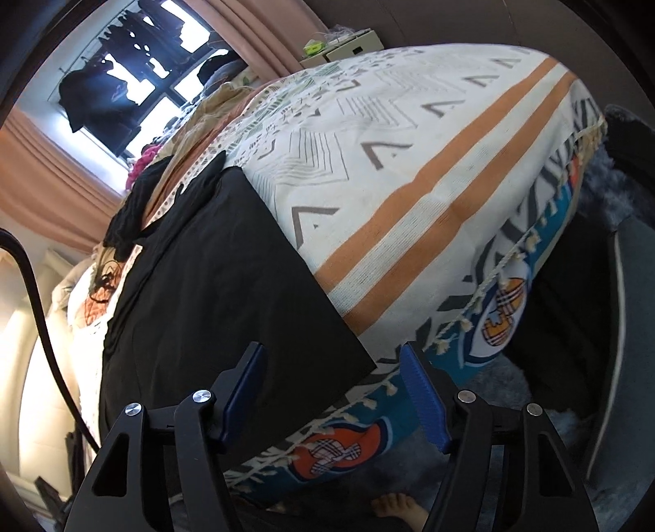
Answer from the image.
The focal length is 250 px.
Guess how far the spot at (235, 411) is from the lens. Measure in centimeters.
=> 7.2 cm
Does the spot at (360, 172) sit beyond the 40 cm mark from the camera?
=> no
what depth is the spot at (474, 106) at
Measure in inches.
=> 6.0 in
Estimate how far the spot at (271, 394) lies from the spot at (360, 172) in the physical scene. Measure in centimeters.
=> 16.7 cm
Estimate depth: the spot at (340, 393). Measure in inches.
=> 5.3 in
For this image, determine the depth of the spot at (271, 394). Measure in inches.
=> 5.7 in
